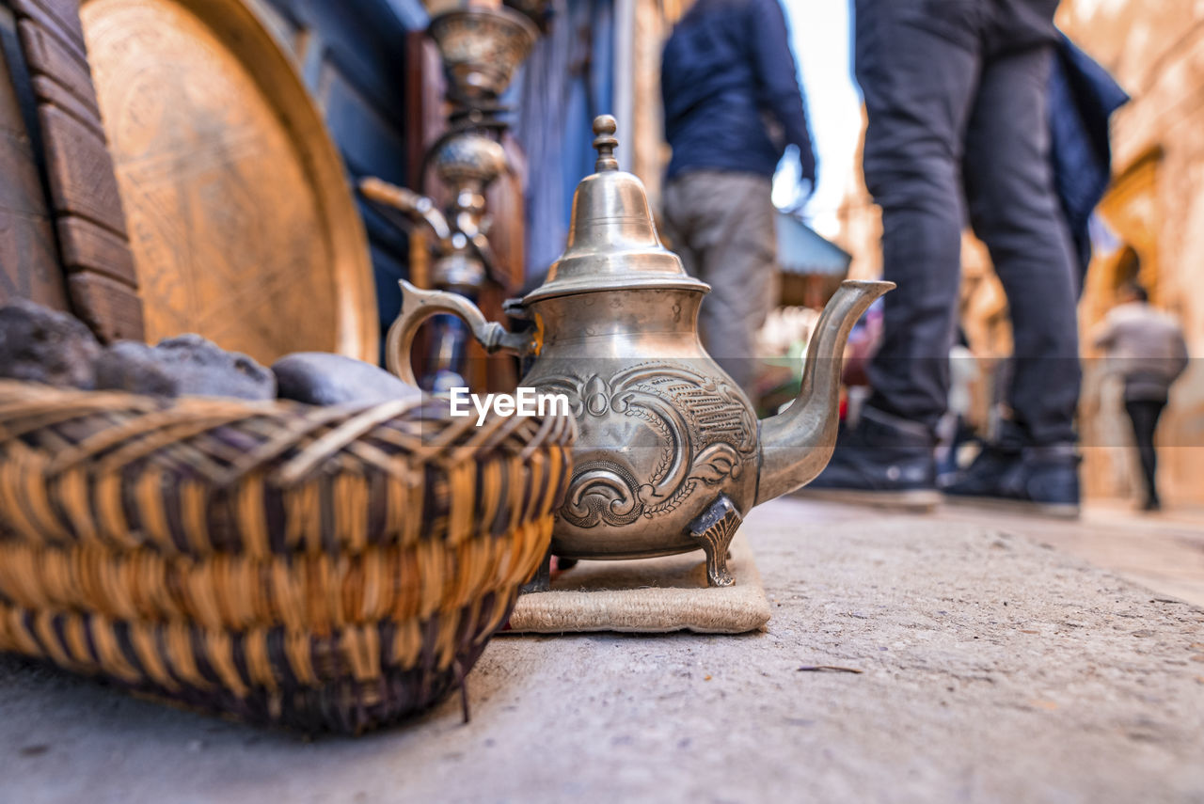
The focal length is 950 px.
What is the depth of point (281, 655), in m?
0.294
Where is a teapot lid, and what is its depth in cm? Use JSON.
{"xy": [611, 235], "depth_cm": 48.3}
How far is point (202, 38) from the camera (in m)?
0.718
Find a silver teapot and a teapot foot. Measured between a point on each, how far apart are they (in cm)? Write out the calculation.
Silver teapot: pixel (649, 383), depth ≈ 45.1 cm
Teapot foot: pixel (718, 538), depth ≈ 45.6 cm
Gap across the image ≈ 8.2 cm
Depth gap = 45.6 − 45.1 = 0.5 cm
Distance = √(gap across the image² + depth gap²) = √(8.2² + 0.5²) = 8.2 cm
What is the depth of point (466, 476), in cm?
29.5
